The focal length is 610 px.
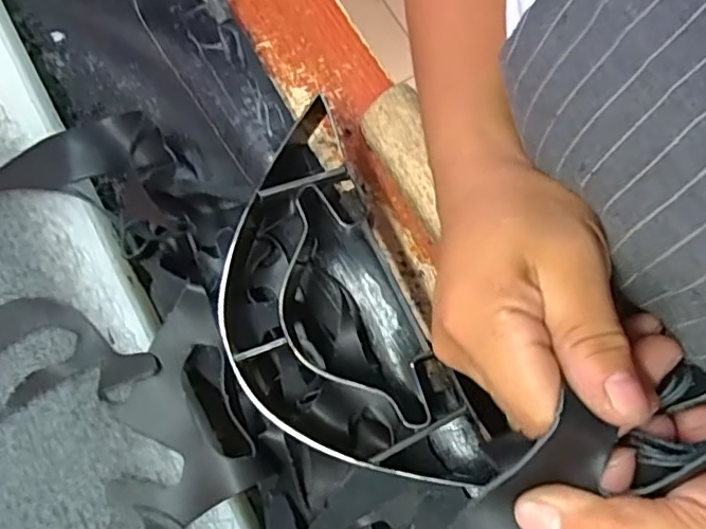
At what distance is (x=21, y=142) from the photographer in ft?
1.357

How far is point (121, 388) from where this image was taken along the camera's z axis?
375 millimetres

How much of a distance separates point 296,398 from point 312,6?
0.279 m

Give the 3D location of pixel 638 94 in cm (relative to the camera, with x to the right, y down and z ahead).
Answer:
(8.4, -5.0, 17.3)

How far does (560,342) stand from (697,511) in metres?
0.065

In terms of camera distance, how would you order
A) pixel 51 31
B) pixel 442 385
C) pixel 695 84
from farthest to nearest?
pixel 51 31 → pixel 442 385 → pixel 695 84

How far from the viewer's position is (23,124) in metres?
0.417

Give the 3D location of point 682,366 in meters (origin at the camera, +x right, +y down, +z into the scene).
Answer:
(0.118, 0.036, 0.211)

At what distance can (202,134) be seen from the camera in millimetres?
440

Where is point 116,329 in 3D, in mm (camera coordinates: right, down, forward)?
(-145, 40, 384)

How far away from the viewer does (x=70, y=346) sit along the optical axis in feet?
1.258

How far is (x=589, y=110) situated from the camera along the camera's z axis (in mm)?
188

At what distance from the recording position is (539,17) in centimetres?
20.0

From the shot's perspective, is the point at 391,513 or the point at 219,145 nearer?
the point at 391,513

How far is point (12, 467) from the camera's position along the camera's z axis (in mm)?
371

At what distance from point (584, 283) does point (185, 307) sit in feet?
0.837

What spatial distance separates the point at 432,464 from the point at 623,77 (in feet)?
0.860

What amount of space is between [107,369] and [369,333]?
0.160 m

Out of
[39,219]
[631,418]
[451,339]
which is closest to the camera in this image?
[631,418]

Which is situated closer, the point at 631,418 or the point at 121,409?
the point at 631,418

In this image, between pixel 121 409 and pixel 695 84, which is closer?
pixel 695 84

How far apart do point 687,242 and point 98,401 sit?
1.096 feet

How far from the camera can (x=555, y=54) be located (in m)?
0.197
